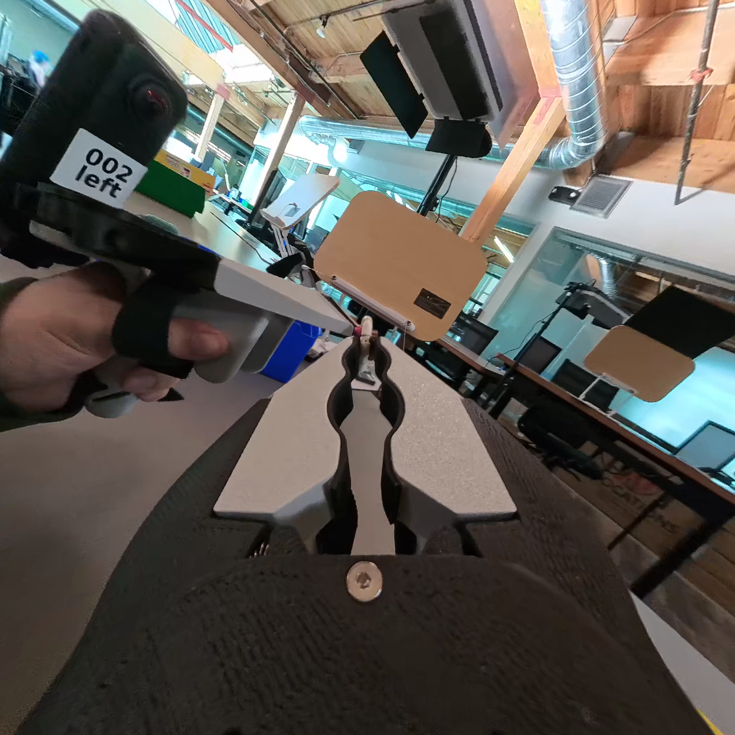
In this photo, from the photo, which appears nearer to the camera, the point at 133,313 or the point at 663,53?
the point at 133,313

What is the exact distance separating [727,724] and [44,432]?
2.402ft

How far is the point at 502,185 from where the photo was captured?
280.0cm

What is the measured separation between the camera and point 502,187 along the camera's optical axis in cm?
280.6

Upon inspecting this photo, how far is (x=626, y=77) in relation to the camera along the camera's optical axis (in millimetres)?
2343

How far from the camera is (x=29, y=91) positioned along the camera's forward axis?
8.651ft

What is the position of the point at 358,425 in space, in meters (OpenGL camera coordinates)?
(-0.014, -0.096, -0.505)

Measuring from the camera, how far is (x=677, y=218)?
299.0cm

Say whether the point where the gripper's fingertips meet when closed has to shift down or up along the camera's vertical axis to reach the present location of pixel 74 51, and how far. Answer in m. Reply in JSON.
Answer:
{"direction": "up", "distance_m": 0.124}

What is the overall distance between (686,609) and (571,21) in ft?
12.85

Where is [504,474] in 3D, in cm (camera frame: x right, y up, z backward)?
(3.2, -2.5, -7.2)

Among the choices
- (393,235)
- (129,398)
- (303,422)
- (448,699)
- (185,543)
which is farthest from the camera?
(393,235)

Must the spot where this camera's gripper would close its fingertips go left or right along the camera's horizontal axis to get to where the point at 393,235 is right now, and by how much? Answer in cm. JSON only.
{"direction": "right", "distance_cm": 5.8}

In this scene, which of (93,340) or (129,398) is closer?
(93,340)

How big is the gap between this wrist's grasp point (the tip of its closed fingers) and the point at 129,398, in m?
0.14

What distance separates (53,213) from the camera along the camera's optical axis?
0.12 m

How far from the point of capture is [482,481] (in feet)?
0.23

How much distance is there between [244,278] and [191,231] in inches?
33.85

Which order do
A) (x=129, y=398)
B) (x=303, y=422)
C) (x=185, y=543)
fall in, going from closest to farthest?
(x=185, y=543) → (x=303, y=422) → (x=129, y=398)

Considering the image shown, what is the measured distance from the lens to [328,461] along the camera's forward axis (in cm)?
7.6

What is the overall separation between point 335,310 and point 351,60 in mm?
6324

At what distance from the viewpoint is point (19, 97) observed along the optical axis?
2559mm

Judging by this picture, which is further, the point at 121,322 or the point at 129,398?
the point at 129,398

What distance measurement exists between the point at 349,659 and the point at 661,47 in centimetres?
378.0

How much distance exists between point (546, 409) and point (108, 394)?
1.83 meters

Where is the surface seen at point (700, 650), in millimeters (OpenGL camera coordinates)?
(1968, -1669, -1821)

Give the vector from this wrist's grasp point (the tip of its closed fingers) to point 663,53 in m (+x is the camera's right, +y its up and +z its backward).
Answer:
(2.094, 2.202, -2.024)
